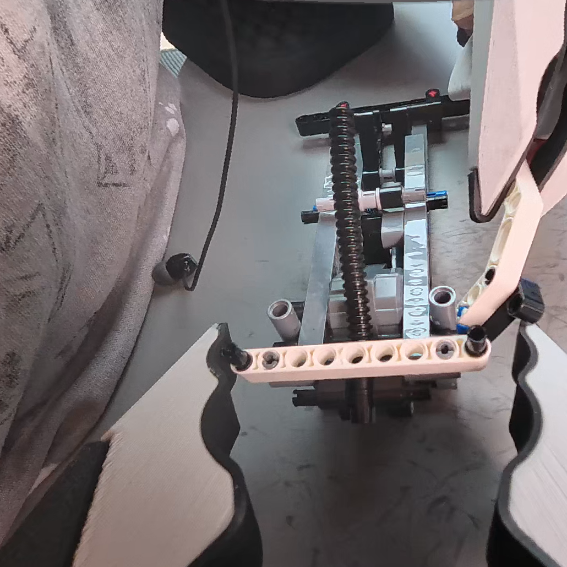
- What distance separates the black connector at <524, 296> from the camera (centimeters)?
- Estimated at 11.9 centimeters.
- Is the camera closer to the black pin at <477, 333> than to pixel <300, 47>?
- Yes
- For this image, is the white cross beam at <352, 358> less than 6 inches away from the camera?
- Yes
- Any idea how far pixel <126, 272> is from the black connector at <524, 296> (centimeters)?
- Straight line: 19.7 centimeters.
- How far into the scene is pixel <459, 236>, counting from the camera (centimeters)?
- Maybe 20.2 centimeters.
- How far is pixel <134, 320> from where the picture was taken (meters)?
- Roughly 0.239 meters.
